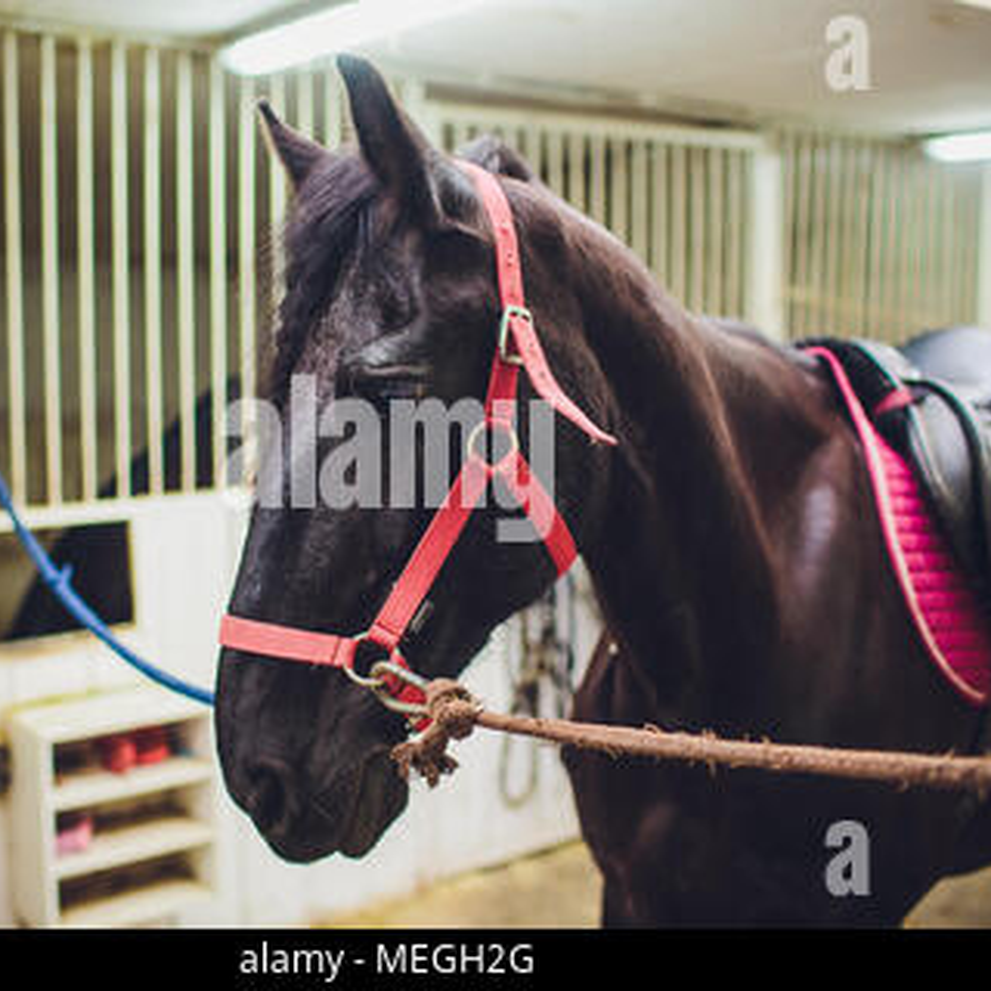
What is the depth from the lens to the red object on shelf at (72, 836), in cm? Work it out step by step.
Edges: (74, 812), (74, 854)
Actual size across the view ≈ 11.3 cm
Size in pixels = 854 - 812 = 42 px
Focal length ≈ 1010 px
Distance = focal length * actual size / size in pixels = 1010 * 11.3 / 42 = 271.7 cm
